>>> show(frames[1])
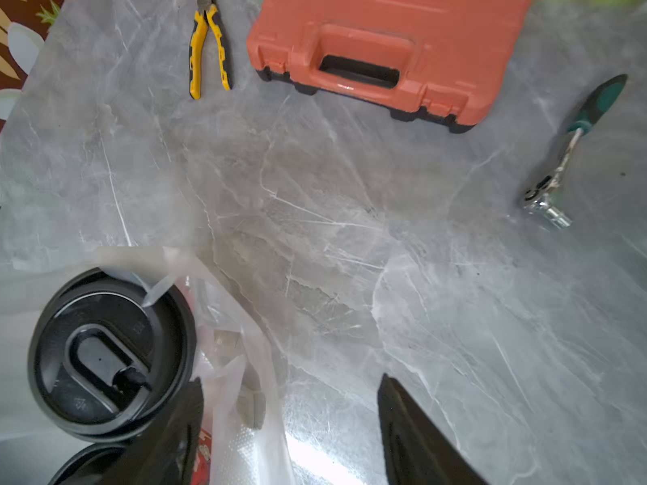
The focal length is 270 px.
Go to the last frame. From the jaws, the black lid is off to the left as seen in the photo.
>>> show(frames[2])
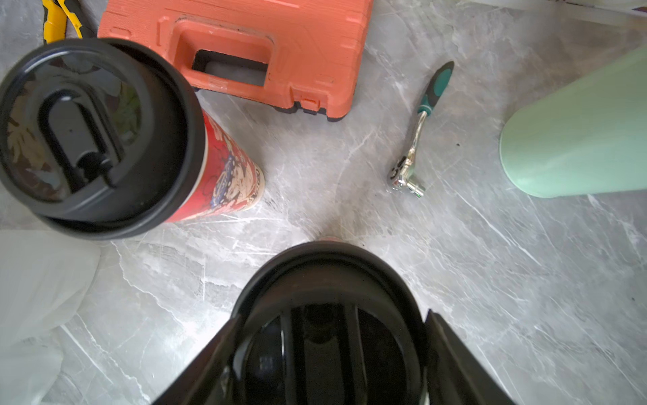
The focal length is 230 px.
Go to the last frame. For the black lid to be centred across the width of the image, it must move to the right.
